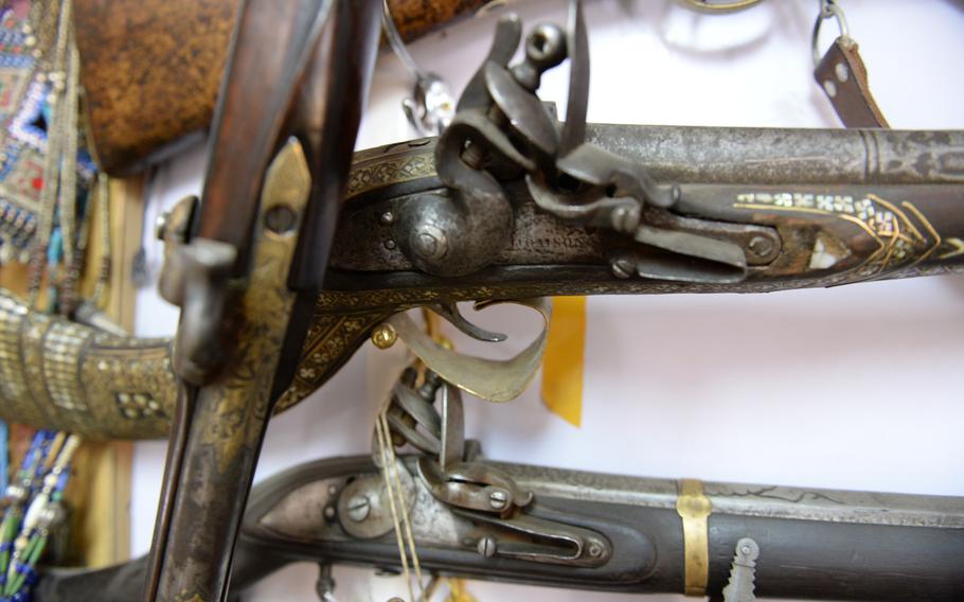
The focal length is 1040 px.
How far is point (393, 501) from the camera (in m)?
0.714
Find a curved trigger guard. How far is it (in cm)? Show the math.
Pixel: (478, 367)
Edge pixels: (385, 322), (539, 363)
Apparent size = sqrt((539 - 385)^2 + (363 - 322)^2) = 159 px
Actual size ≈ 10.6 cm
Distance = focal length * actual size / apparent size = 1040 * 10.6 / 159 = 69.3 cm
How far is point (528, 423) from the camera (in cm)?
78.4
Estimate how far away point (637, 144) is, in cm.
59.8
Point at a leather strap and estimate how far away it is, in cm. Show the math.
Pixel: (849, 85)
Edge pixels: (831, 45), (867, 126)
Apparent size = sqrt((867 - 831)^2 + (126 - 45)^2) = 89 px
Actual size ≈ 6.0 cm
Distance = focal length * actual size / apparent size = 1040 * 6.0 / 89 = 70.1 cm
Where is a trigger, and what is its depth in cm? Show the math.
Pixel: (465, 323)
Edge pixels: (429, 305), (501, 341)
Apparent size = sqrt((501 - 429)^2 + (341 - 305)^2) = 80 px
Actual size ≈ 5.2 cm
Distance = focal length * actual size / apparent size = 1040 * 5.2 / 80 = 67.6 cm
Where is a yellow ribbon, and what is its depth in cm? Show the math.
Pixel: (565, 358)
Edge pixels: (563, 419), (568, 297)
Apparent size = sqrt((568 - 563)^2 + (419 - 297)^2) = 122 px
Actual size ≈ 9.1 cm
Distance = focal length * actual size / apparent size = 1040 * 9.1 / 122 = 77.6 cm
